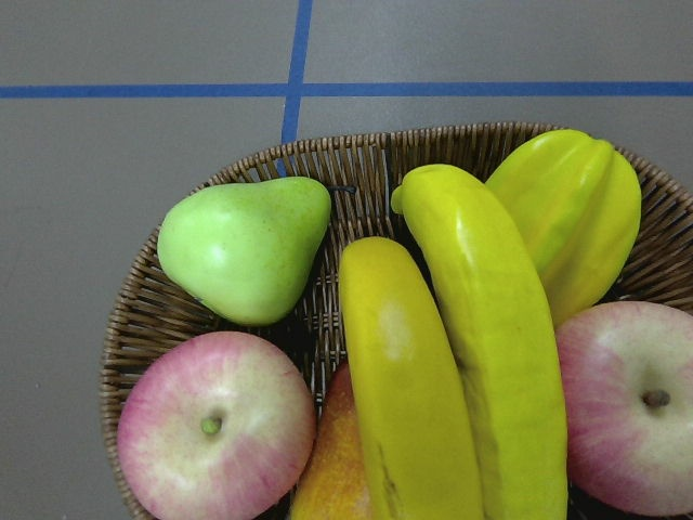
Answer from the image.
**Question:** Tell me how far into the scene the point at (76, 208) sits, measured from the camera.
1: 103.2 centimetres
2: 58.2 centimetres
3: 32.8 centimetres
**Answer:** 3

**Question:** which one is more distant the point at (574, 364) or the point at (375, 495)
1: the point at (574, 364)
2: the point at (375, 495)
**Answer:** 1

**Question:** Tell me the distance between the point at (574, 364) and the point at (76, 208).
1: 30.7 centimetres
2: 21.9 centimetres
3: 15.6 centimetres
**Answer:** 1

**Question:** Is the point at (453, 451) further back in the scene than the point at (160, 304)?
1: No
2: Yes
**Answer:** 1

**Question:** Does the gap between the lens and the point at (217, 247) exceed 15 centimetres?
1: No
2: Yes
**Answer:** 2

